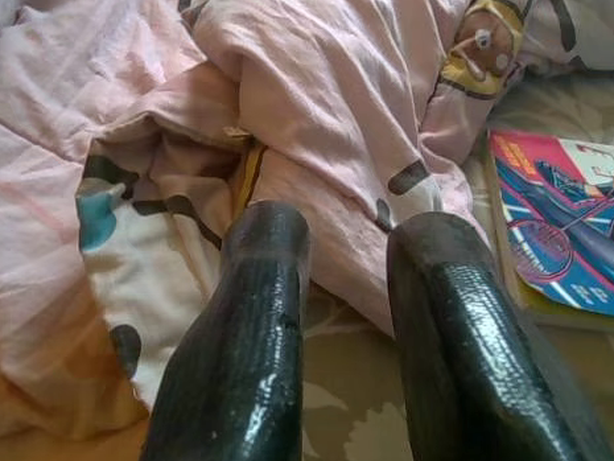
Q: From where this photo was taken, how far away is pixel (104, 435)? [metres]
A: Approximately 0.252 metres.
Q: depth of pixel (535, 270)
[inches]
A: Approximately 11.9 inches.
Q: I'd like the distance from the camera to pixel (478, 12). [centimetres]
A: Approximately 34.0 centimetres.
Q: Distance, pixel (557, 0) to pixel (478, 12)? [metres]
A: Approximately 0.090 metres.
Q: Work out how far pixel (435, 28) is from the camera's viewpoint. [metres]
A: Approximately 0.331 metres.
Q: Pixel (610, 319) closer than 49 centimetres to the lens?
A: Yes.
